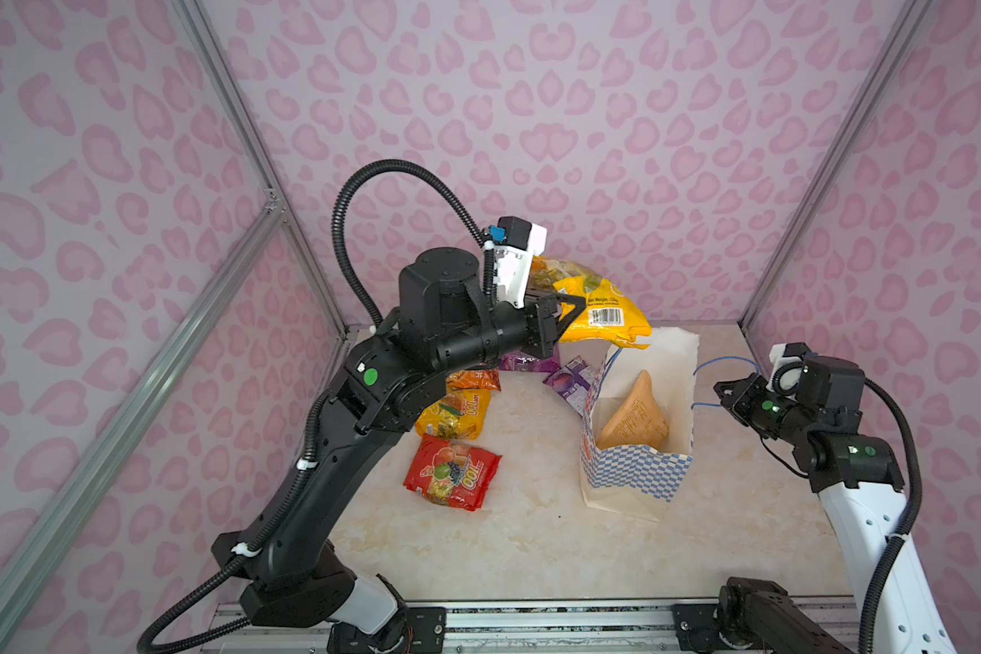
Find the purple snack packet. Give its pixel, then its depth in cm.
(574, 381), 106.7 cm
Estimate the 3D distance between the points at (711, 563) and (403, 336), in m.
0.763
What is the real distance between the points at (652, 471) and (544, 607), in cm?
32.1
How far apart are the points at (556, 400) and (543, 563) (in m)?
0.379
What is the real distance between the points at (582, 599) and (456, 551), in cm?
25.8
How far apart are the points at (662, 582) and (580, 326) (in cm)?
58.1
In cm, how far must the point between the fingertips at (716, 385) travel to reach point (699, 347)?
10.5
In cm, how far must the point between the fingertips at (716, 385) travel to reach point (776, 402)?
13.3
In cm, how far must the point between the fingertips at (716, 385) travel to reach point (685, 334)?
15.0
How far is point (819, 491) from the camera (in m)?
0.497
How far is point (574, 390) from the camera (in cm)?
104.8
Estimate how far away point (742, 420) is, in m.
0.646
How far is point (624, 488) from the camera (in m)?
0.813
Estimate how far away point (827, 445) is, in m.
0.487
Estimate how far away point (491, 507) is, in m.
0.899
